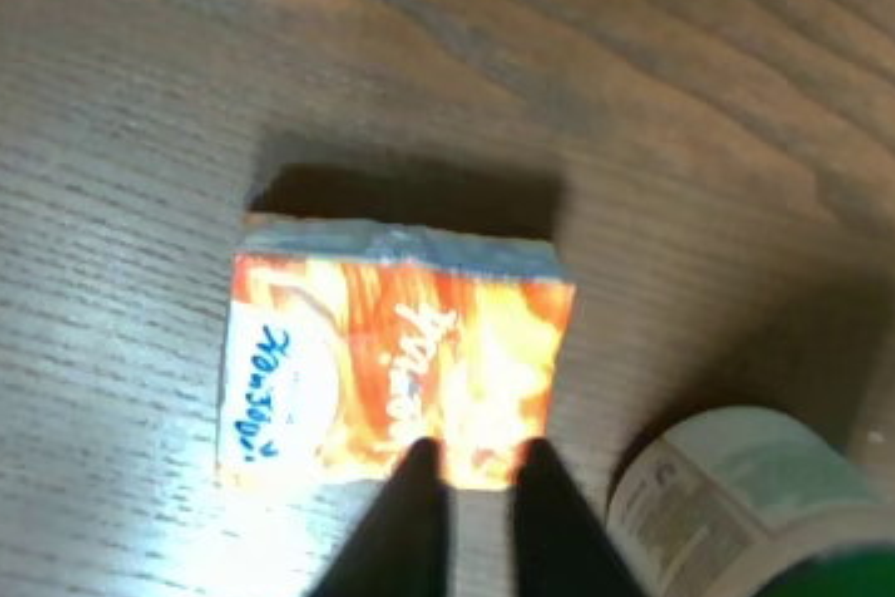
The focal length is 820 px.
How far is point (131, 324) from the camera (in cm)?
18.5
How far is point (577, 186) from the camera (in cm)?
19.4
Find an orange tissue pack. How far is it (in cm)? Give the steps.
Position in the image: (397, 319)
Edges: (227, 349), (553, 366)
Apparent size = sqrt((553 - 227)^2 + (366 - 349)^2) = 326 px
Real size ≈ 6.5 cm
Depth = focal length * real size / apparent size = 820 * 6.5 / 326 = 16.3 cm
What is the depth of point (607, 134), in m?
0.192
